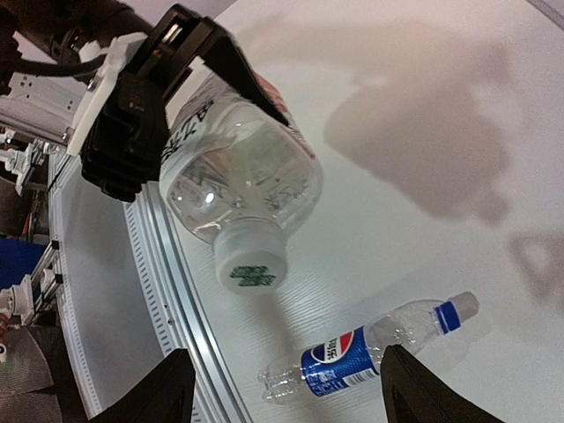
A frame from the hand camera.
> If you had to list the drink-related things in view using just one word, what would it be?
Bottles
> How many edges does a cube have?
A cube has twelve edges.
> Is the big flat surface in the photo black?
No, it's a pale, whitish colour.
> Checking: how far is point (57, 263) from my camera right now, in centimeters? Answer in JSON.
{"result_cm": 72.9}
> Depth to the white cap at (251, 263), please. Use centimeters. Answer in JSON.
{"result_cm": 11.7}
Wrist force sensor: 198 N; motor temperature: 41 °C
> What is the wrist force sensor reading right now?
198 N
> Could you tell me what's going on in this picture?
A black robotic gripper at the upper left is holding a large clear bottle with its cap pointing down. A smaller Pepsi bottle lies on its side on a pale surface. Two dark fingers poke in from the bottom edge, and shadows fall across the surface.
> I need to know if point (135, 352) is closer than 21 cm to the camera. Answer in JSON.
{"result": false}
